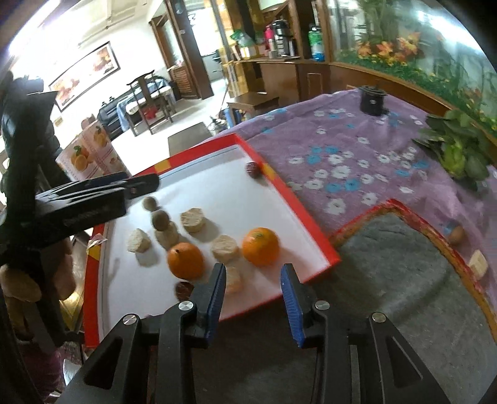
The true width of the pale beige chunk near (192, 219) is 27 millimetres.
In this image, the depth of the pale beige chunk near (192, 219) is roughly 204 millimetres.
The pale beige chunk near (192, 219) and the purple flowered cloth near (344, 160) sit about 227 millimetres from each other.
